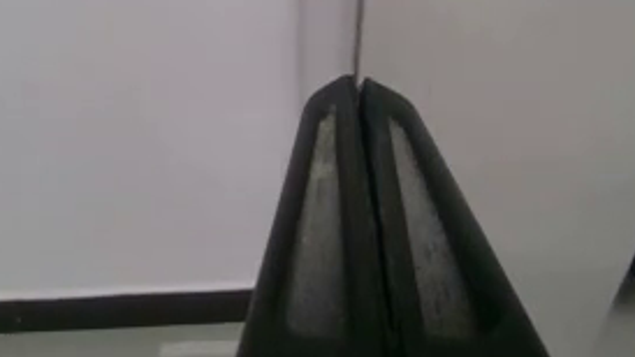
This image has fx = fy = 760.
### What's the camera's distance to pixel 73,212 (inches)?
Roughly 33.2 in from the viewpoint.

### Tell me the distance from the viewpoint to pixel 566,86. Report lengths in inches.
Around 17.7 in.

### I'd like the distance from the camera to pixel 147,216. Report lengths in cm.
It's roughly 85.8 cm from the lens.

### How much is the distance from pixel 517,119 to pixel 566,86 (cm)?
Around 3.4 cm.

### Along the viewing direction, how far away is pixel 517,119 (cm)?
It's about 46.3 cm away.

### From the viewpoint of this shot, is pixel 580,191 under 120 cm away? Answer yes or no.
Yes.

